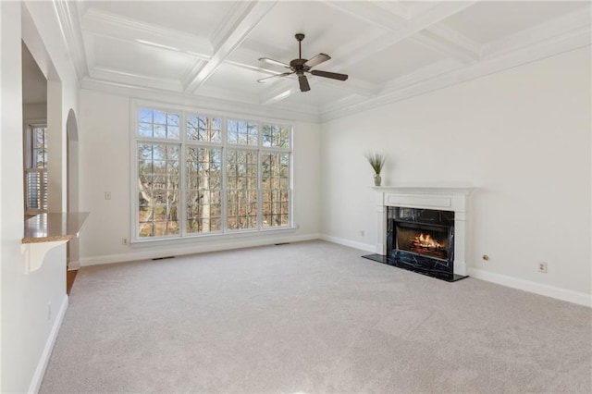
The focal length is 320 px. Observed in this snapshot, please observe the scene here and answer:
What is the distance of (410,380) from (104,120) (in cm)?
525

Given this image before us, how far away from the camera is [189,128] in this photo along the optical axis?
575 cm

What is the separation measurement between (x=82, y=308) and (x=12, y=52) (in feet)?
8.37

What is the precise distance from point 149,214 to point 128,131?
4.54 ft

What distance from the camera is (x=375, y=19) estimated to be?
3115mm

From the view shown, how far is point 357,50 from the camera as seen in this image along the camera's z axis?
3895mm

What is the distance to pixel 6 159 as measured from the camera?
1.51 meters

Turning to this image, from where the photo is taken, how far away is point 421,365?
2.21 metres

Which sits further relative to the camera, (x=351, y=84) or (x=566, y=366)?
(x=351, y=84)

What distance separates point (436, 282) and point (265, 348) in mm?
2575

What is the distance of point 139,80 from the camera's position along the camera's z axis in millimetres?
5047

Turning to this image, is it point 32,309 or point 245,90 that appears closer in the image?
point 32,309

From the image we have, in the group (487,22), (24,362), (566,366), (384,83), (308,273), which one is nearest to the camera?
(24,362)

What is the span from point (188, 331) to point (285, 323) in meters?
0.84

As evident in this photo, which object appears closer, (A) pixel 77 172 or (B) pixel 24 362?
(B) pixel 24 362

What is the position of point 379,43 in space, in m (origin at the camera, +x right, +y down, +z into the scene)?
(0.96, -1.77, 3.67)

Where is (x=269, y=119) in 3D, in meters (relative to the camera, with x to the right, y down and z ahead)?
(-0.54, -1.59, 6.58)

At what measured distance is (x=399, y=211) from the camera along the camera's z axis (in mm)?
5289

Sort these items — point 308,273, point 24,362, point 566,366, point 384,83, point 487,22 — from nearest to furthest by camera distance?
point 24,362 → point 566,366 → point 487,22 → point 308,273 → point 384,83

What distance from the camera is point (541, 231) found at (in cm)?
368

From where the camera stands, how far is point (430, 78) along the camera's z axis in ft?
15.2

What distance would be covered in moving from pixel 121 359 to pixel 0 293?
1.18 metres

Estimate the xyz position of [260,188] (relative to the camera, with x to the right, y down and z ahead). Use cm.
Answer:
(-73, -18, 654)
